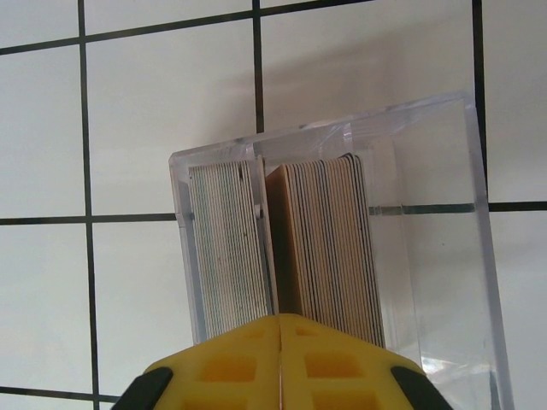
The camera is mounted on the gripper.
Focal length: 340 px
Distance from camera: which is greater, pixel (534, 389) or pixel (297, 207)?
[A] pixel (534, 389)
[B] pixel (297, 207)
[A]

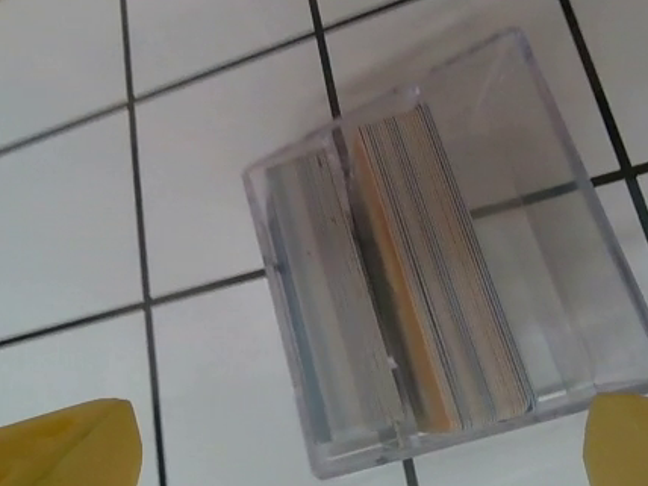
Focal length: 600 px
Distance from camera: which is greater, pixel (554, 292) or pixel (421, 59)?
[A] pixel (421, 59)
[B] pixel (554, 292)
[A]

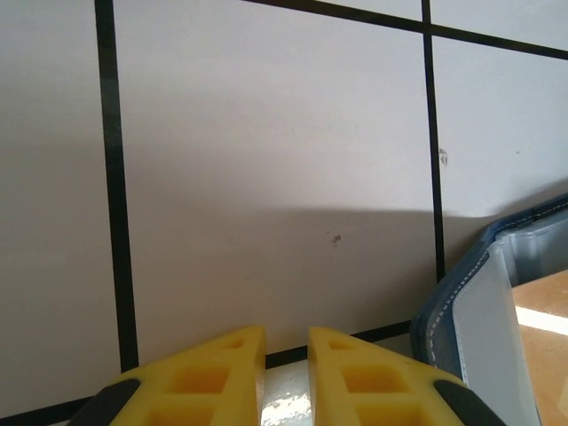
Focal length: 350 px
Distance from camera: which is greater, pixel (145, 206) or pixel (492, 222)?
[A] pixel (492, 222)
[B] pixel (145, 206)
[A]

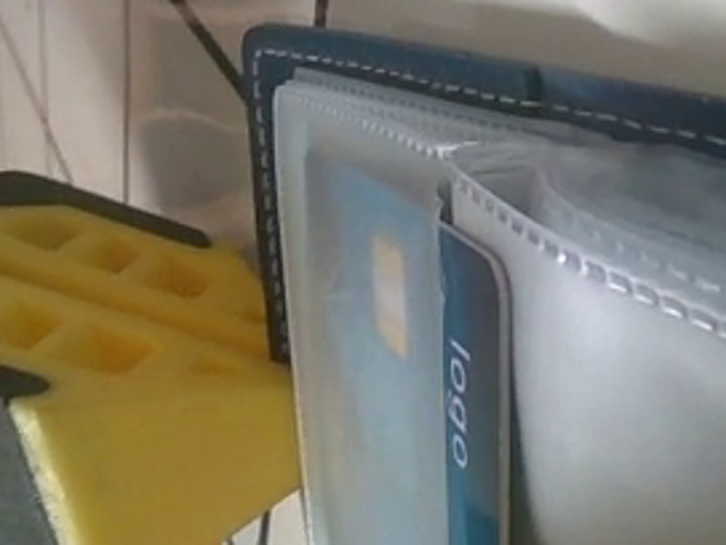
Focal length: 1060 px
Distance from camera: which is greater, pixel (585, 516) or pixel (391, 372)?
[A] pixel (391, 372)
[B] pixel (585, 516)
[A]

